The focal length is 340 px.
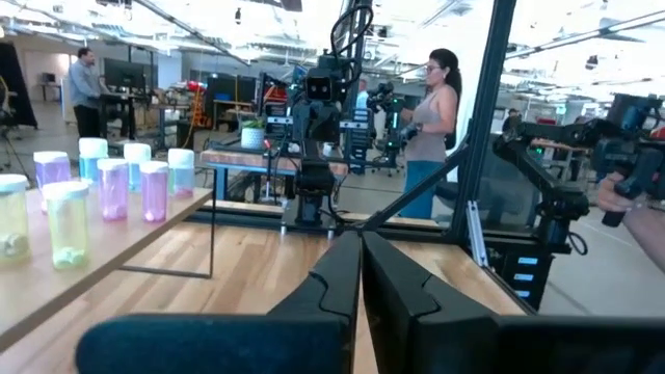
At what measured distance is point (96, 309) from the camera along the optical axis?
42.7cm

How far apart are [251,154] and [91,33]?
402.7 cm

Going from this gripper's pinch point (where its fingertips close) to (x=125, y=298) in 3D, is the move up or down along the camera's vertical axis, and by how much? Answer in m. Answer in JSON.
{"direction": "down", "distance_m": 0.129}

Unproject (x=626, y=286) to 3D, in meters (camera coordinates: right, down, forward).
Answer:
(2.241, 0.742, 2.561)

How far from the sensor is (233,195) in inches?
84.66

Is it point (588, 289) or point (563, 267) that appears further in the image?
point (563, 267)

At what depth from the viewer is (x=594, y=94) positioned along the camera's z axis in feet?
13.643

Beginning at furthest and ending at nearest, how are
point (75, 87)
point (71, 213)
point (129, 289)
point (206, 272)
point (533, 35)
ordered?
1. point (533, 35)
2. point (75, 87)
3. point (206, 272)
4. point (129, 289)
5. point (71, 213)

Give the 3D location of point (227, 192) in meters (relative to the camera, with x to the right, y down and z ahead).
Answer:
(-0.588, 0.016, 1.839)

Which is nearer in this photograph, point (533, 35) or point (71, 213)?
point (71, 213)

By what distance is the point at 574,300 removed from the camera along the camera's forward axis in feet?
7.429

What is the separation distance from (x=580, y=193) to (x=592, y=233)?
150.02 inches

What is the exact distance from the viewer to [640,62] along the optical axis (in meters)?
3.984

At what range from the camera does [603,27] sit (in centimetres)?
392.2

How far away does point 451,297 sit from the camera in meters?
0.065

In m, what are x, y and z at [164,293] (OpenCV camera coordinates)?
(-0.243, 0.148, 0.478)

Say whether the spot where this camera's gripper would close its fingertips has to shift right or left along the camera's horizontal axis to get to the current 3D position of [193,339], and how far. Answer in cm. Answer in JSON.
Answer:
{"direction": "left", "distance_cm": 2.5}

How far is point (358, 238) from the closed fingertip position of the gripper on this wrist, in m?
0.012

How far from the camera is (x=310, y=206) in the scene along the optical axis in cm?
76.6

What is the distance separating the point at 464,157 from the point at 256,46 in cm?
417.7

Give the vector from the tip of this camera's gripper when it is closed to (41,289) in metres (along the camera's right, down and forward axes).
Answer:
(-0.202, 0.046, 0.108)

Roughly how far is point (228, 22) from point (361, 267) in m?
4.822

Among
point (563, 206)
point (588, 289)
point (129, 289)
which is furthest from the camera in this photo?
point (588, 289)

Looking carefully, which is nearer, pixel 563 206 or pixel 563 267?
pixel 563 206

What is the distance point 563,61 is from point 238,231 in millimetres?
4832

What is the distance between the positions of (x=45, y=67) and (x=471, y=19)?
5.402 metres

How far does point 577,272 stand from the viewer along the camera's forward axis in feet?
8.869
